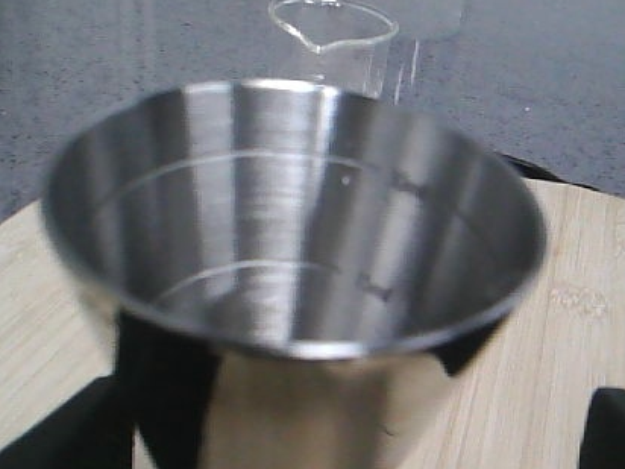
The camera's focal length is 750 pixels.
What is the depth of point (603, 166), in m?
0.395
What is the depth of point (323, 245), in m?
0.103
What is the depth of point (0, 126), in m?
0.337
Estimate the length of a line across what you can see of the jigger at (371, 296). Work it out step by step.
Physical size ≈ 4.1 cm
Endpoints: (133, 393), (542, 227)
Size in pixels = √((542 - 133)² + (393 - 227)²) = 441 px
